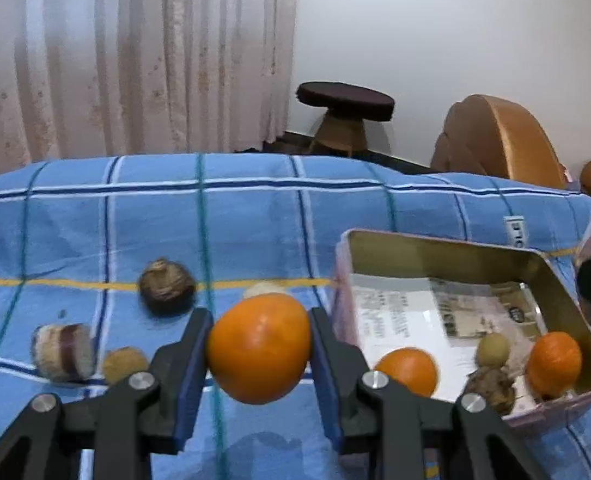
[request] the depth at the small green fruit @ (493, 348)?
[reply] Maybe 19.1 centimetres.
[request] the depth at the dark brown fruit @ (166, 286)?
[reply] Maybe 20.5 centimetres.
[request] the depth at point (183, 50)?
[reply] Maybe 115.9 centimetres.
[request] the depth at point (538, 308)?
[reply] Maybe 24.2 centimetres.
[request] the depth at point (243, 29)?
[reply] Maybe 159.2 centimetres.
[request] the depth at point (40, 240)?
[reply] Maybe 21.1 centimetres.
